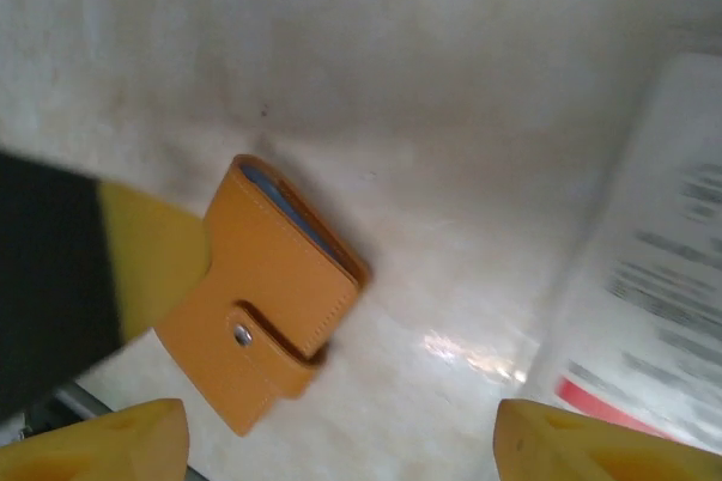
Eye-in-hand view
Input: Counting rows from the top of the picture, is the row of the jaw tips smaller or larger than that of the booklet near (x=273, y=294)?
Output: larger
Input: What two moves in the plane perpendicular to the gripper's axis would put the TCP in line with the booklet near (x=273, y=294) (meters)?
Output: left: 0.025 / down: 0.024
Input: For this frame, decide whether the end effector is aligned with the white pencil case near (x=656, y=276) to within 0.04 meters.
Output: no
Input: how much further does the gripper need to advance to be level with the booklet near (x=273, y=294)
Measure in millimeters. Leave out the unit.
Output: 87
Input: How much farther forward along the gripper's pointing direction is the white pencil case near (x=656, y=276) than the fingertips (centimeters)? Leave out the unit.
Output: 3.3
